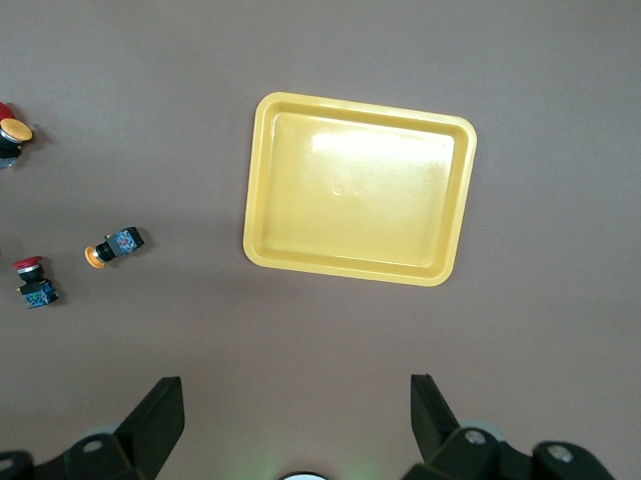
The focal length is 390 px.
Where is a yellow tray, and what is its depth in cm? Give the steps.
Position in the image: (346, 268)
Edges: (249, 176), (465, 205)
Size in pixels = √((465 − 249)² + (205 − 176)²) = 218 px
True size ≈ 33.4 cm
Depth = focal length × true size / size in pixels = 390 × 33.4 / 218 = 59.8 cm
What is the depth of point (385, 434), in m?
0.691
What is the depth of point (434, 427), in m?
0.116
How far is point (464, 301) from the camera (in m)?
0.648
